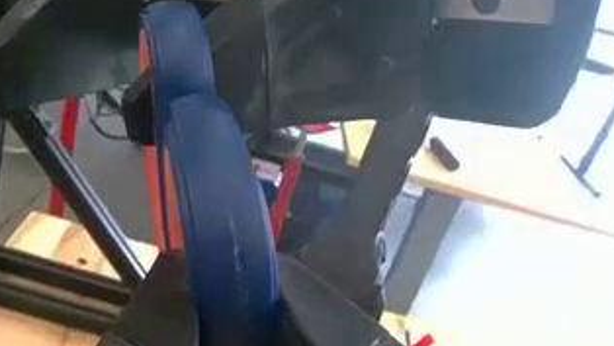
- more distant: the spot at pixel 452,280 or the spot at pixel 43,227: The spot at pixel 452,280
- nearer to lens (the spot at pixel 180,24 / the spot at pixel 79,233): The spot at pixel 180,24
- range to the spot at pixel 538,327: 254.4 cm
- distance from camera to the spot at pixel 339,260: 44.4 cm
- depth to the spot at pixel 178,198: 8.9 cm
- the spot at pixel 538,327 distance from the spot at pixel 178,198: 266.5 cm
